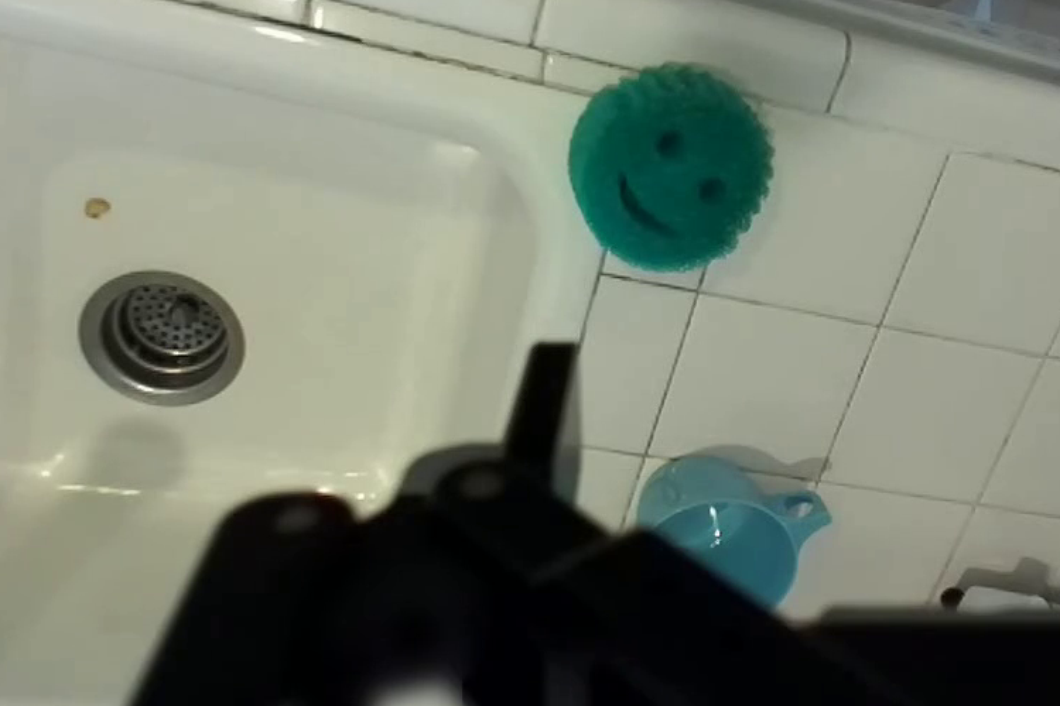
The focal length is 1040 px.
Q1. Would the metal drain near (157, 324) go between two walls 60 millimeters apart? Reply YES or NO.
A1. NO

